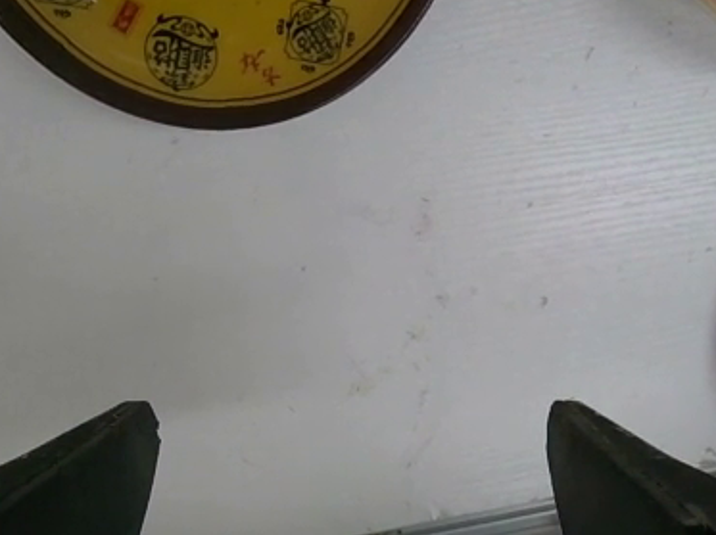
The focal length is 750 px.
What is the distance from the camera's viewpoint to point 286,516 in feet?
1.159

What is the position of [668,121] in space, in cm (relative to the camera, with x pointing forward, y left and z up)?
(28.2, -11.6, 5.4)

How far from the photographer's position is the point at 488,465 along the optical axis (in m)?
0.351

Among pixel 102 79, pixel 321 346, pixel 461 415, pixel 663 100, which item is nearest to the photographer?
pixel 102 79

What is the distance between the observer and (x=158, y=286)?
293 millimetres

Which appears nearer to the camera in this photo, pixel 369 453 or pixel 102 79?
pixel 102 79

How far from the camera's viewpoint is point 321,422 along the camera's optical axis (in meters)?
0.330

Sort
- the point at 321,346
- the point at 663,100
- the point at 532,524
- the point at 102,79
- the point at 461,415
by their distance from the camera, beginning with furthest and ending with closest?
1. the point at 532,524
2. the point at 461,415
3. the point at 321,346
4. the point at 663,100
5. the point at 102,79

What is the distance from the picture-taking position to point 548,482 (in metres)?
0.360

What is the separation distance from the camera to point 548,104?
0.275m

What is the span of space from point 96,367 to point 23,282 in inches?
1.76

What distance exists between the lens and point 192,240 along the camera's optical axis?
0.286 m

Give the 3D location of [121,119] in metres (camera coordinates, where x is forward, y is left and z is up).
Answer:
(0.264, 0.081, 0.050)

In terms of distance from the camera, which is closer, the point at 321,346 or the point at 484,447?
the point at 321,346

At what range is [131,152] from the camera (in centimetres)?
26.9

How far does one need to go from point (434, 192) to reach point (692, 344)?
0.467 ft

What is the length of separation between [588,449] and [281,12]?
0.585 feet

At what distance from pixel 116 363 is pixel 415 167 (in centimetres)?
14.4

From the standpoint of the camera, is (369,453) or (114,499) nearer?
(114,499)

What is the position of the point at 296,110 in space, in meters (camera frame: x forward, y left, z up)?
(0.246, 0.020, 0.050)

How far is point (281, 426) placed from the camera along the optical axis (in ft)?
1.079

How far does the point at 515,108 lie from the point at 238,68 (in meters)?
0.099

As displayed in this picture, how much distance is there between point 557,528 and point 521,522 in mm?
22
